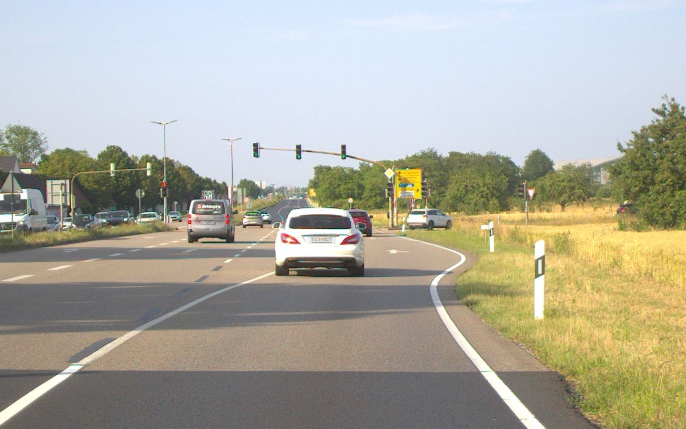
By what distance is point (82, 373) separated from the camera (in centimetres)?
1509

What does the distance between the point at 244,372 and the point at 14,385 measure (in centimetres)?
219

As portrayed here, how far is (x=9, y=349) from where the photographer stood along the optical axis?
1728cm

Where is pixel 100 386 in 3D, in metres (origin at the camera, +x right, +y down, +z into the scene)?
(-2.00, 1.41, 14.01)

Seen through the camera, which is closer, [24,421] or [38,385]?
[24,421]

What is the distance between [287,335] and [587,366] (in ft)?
17.2

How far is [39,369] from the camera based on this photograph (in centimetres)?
1552

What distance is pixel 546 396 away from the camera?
44.6 feet

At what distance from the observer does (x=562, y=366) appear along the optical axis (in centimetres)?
1572

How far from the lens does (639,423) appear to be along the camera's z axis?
1179 centimetres

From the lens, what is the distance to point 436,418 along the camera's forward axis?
38.4 feet

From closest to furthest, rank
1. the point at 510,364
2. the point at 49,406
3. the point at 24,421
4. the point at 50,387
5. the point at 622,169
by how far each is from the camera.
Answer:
the point at 24,421 < the point at 49,406 < the point at 50,387 < the point at 510,364 < the point at 622,169

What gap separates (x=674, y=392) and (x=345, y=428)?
2.95 metres

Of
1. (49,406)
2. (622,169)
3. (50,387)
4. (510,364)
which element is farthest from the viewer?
(622,169)

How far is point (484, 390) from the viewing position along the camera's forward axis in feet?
45.7

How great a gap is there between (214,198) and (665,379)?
187 ft

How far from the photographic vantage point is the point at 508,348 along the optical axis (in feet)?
59.5

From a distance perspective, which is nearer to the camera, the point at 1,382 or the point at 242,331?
the point at 1,382

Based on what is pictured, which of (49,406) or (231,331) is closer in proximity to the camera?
(49,406)

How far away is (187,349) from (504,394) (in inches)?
198

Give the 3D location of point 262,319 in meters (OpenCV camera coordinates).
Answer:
(-1.05, 1.37, 22.34)

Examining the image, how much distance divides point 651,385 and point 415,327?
7.00 metres

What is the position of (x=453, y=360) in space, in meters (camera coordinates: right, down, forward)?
(1.08, 1.42, 16.61)
